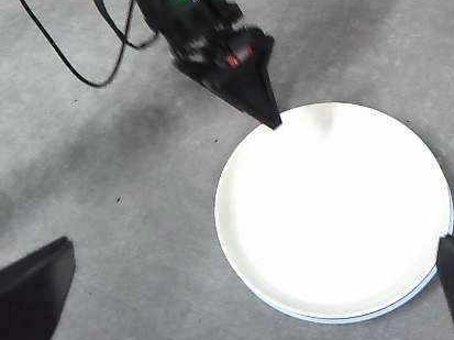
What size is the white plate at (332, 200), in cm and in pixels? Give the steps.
Physical span ≈ 20.1 cm
Edge pixels: (231, 264), (437, 161)
Span in the image = sqrt((437 - 231)^2 + (264 - 161)^2) = 230 px
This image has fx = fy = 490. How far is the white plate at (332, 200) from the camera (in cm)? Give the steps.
Depth = focal length * physical span / span in the image = 490 * 20.1 / 230 = 42.8 cm
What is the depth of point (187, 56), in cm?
37.3
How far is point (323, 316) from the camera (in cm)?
38.5
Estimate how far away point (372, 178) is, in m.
0.462
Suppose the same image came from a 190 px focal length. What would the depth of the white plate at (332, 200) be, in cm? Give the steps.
Depth = focal length * physical span / span in the image = 190 * 20.1 / 230 = 16.6 cm
